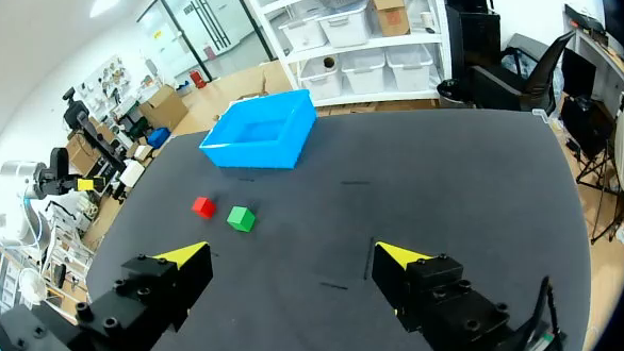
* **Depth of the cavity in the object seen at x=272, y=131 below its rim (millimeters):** 69 millimeters
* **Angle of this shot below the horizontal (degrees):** 45°
